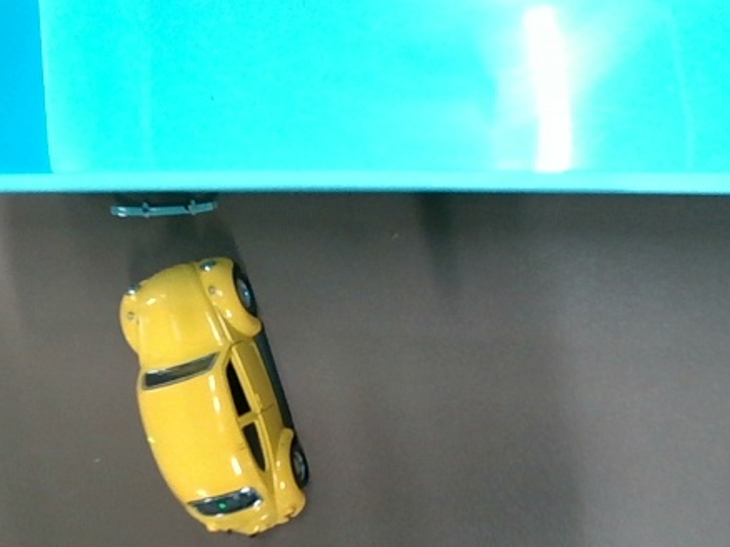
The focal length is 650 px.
For a two-finger grasp, how wide is the yellow beetle car? A rough figure will do.
=> about 5 centimetres
real length of the yellow beetle car? A rough figure will do.
=> about 10 centimetres
I'd like the distance from the camera to the yellow beetle car. A rough figure will do.
=> about 23 centimetres
